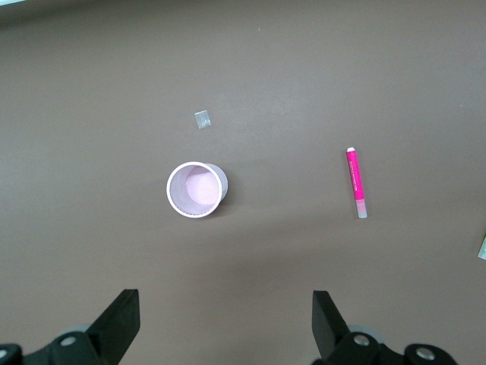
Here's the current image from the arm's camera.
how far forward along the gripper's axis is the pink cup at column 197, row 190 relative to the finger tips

Close to 37.9 centimeters.

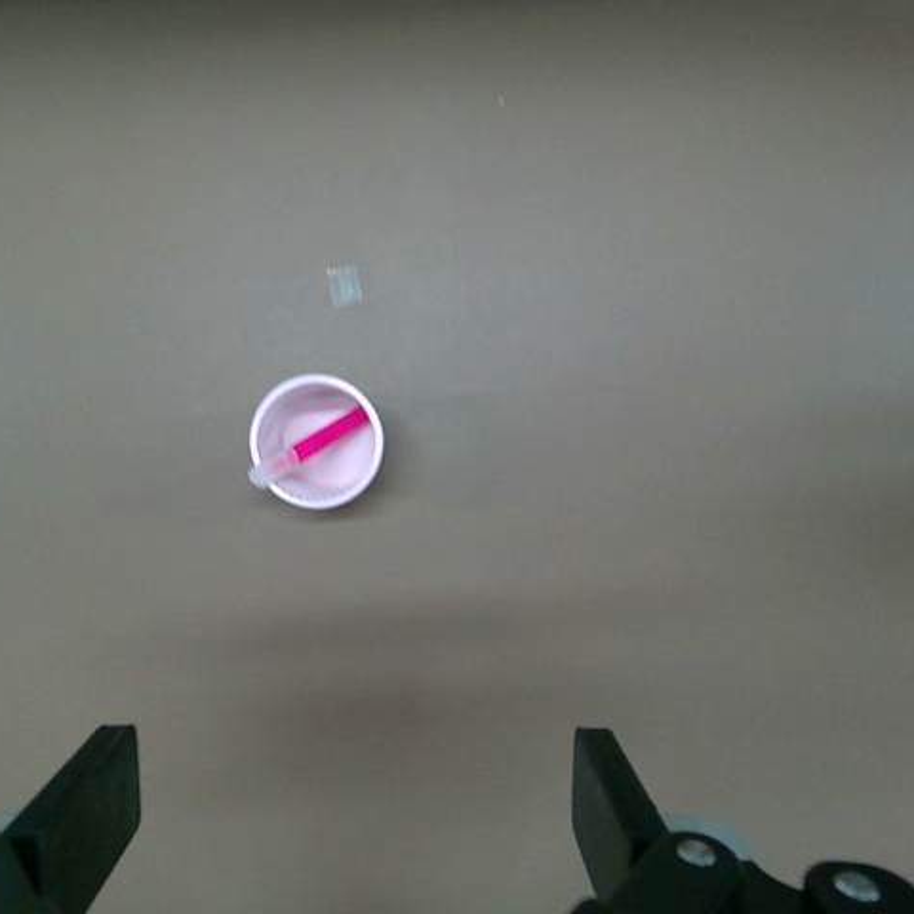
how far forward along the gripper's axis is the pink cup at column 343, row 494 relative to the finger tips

Close to 37.5 centimeters.

